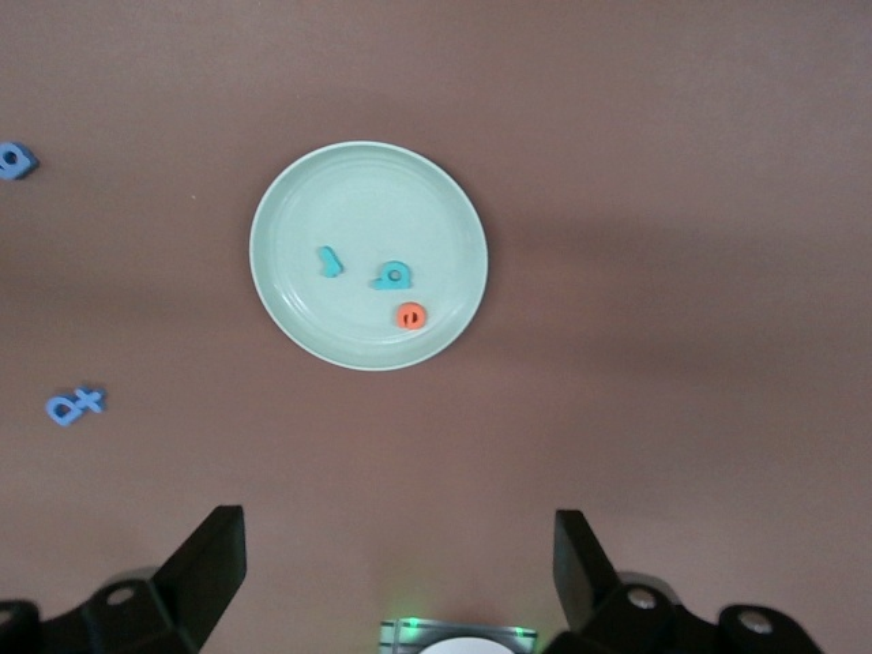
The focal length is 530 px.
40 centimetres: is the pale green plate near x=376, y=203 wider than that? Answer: no
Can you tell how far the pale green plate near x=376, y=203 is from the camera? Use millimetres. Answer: 443 millimetres
